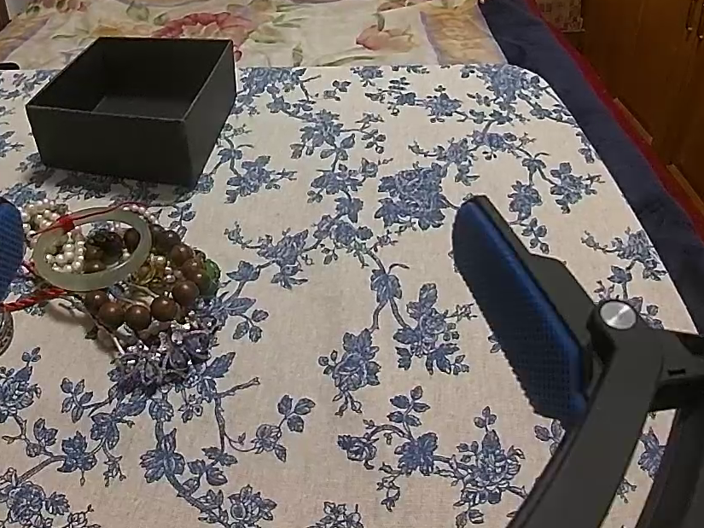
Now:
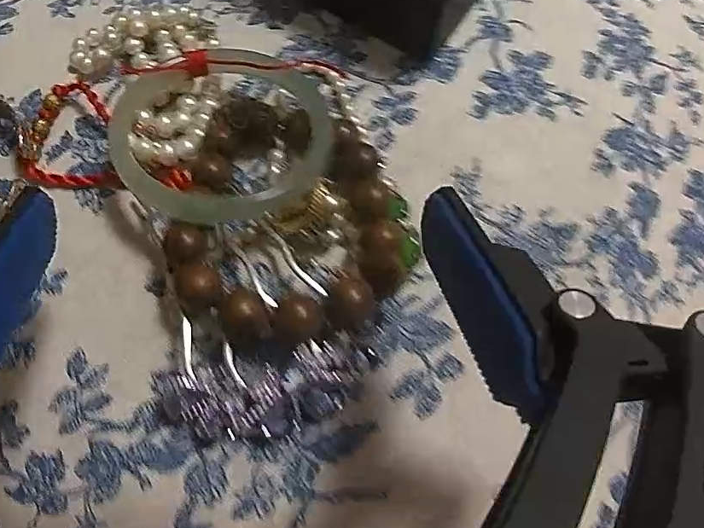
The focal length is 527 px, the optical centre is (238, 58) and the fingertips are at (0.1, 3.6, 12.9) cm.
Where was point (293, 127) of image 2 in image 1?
[128, 237]
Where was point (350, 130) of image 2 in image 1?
[159, 229]
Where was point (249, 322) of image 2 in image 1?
[142, 319]
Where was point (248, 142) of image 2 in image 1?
[108, 250]
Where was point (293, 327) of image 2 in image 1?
[163, 311]
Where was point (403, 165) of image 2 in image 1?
[194, 238]
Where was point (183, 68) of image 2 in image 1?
[59, 227]
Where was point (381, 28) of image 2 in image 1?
[161, 178]
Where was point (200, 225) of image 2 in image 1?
[100, 288]
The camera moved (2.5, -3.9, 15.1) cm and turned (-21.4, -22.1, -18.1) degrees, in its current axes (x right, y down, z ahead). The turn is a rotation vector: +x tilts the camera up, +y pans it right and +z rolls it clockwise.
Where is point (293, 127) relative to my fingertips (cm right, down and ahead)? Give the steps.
Match in image 1: (128, 237)
Lens distortion: too large to triangulate
Depth by eye ≈ 17.6 cm
Right of the camera = (x - centre x) · depth / focal length = (293 - 238) · 17.6 / 527 = 1.8 cm
Down from the camera = (y - centre y) · depth / focal length = (127 - 58) · 17.6 / 527 = 2.3 cm
Offset = (right, down, depth) - fingertips = (1.8, 2.3, 17.6) - (0.1, 3.6, 12.9) = (1.7, -1.3, 4.7) cm
Would the fingertips close on that exact spot? no
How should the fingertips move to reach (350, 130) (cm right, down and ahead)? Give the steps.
Match in image 1: (159, 229)
Lens distortion: too large to triangulate
Depth by eye ≈ 16.7 cm
Right of the camera = (x - centre x) · depth / focal length = (350 - 238) · 16.7 / 527 = 3.5 cm
Down from the camera = (y - centre y) · depth / focal length = (130 - 58) · 16.7 / 527 = 2.3 cm
Offset = (right, down, depth) - fingertips = (3.5, 2.3, 16.7) - (0.1, 3.6, 12.9) = (3.4, -1.3, 3.8) cm
Would the fingertips close on that exact spot? no
